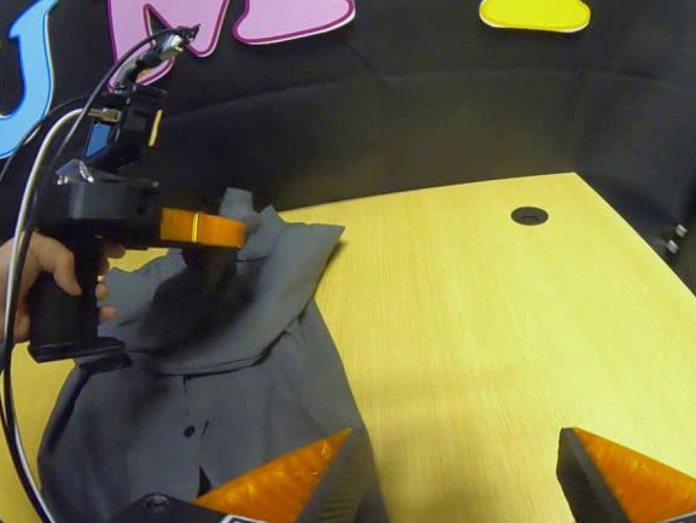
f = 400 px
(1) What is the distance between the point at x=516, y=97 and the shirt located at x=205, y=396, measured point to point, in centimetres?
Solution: ~60.1 centimetres
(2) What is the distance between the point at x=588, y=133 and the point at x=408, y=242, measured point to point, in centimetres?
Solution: ~37.7 centimetres
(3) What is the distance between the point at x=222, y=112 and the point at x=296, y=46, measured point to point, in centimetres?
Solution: ~15.4 centimetres
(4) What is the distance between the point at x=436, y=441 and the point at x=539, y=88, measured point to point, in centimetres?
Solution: ~54.5 centimetres
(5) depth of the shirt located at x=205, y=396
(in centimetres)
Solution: ~36.7 centimetres
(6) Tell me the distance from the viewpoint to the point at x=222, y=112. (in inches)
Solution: ~20.4 inches
